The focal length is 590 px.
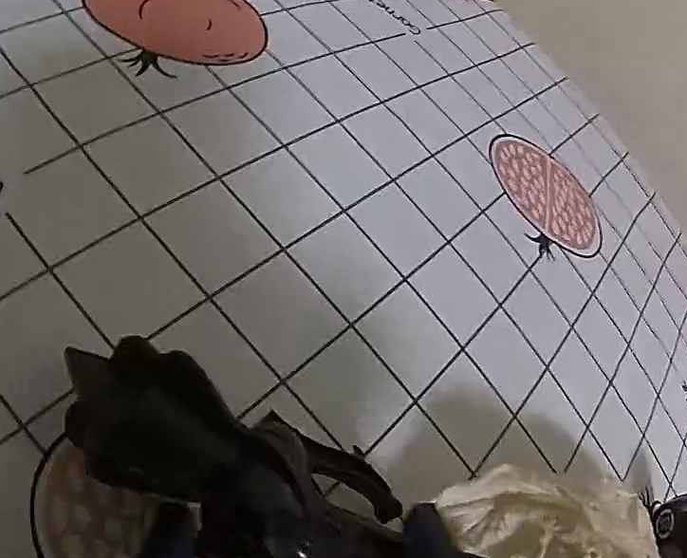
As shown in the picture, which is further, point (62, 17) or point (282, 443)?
point (62, 17)

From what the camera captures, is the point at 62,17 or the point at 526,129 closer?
the point at 62,17

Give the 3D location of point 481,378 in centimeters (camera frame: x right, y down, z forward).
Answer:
(4.5, 3.1, 18.4)

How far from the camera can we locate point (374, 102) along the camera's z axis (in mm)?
222

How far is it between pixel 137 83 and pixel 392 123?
0.317 ft

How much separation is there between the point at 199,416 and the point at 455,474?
0.091 meters

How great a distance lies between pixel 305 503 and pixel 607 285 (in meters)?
0.201

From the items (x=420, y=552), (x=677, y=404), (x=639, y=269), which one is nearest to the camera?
(x=420, y=552)

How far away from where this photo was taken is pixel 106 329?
0.430 ft

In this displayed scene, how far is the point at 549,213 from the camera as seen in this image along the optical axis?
0.816 feet

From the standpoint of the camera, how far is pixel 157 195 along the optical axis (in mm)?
155

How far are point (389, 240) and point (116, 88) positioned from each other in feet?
0.327

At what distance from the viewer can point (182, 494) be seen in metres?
0.099

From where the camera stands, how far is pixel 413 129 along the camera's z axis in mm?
225

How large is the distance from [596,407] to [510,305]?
0.180 feet

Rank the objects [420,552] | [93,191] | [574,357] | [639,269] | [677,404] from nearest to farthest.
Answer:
1. [420,552]
2. [93,191]
3. [574,357]
4. [677,404]
5. [639,269]

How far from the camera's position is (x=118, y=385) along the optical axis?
0.328ft

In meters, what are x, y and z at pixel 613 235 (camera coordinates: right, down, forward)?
(0.137, -0.026, 0.275)

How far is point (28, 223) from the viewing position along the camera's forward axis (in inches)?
5.21

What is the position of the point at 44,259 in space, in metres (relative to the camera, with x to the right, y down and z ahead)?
(-0.073, -0.007, 0.130)

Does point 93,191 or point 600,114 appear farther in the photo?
point 600,114

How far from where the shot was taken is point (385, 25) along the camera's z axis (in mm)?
257

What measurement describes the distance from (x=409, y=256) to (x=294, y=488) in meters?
0.105
